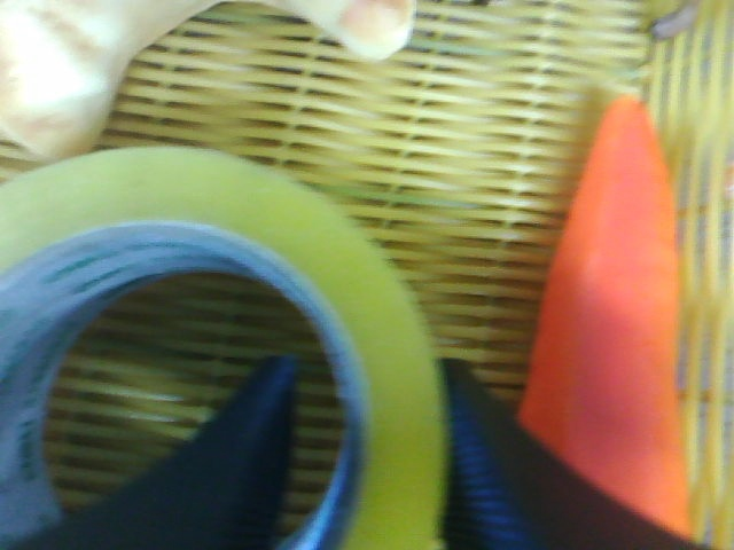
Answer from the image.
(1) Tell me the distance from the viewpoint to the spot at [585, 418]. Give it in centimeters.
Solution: 12.3 cm
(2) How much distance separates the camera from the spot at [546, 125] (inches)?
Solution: 6.6 in
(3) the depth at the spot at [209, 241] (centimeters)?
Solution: 10.1 cm
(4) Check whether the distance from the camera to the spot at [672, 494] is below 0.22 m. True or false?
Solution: true
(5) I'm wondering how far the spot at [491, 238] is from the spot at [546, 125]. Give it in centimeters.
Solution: 3.9 cm
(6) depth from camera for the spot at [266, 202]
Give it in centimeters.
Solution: 10.0 cm
